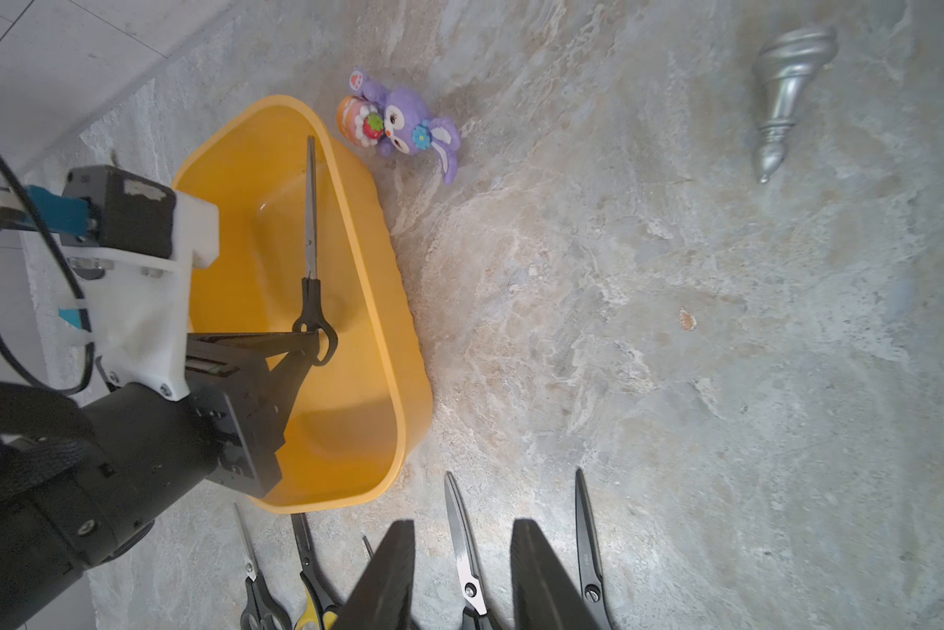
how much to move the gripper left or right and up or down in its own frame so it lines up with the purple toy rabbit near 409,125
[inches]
Left 1.4 in, then up 3.8 in.

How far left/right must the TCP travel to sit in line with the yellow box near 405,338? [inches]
Left 1.7 in.

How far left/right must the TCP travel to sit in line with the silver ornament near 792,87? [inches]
Right 6.0 in.

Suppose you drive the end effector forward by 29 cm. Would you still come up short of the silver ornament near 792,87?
No.

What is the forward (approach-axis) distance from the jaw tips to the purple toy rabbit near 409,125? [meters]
Around 0.196 m.

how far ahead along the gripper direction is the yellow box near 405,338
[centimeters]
Around 15.8 cm.

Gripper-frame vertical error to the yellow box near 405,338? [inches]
Down 1.1 in.

